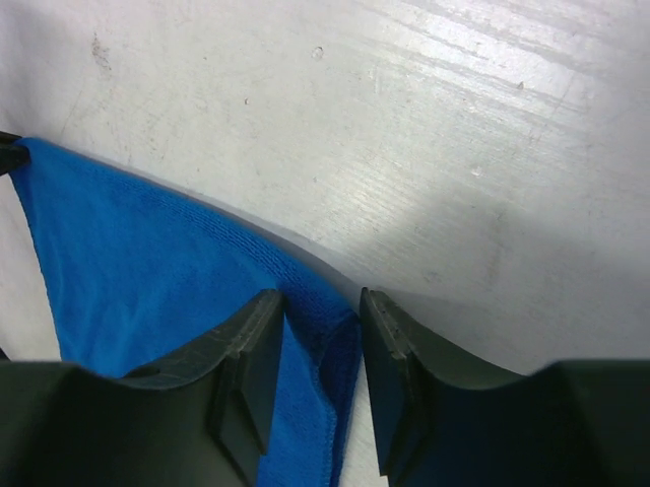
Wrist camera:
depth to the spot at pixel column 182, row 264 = 208mm.
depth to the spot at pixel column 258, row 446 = 100mm.
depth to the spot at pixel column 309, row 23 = 135mm.
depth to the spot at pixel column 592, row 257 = 106mm.
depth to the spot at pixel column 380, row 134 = 132mm.
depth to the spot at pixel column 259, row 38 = 149mm.
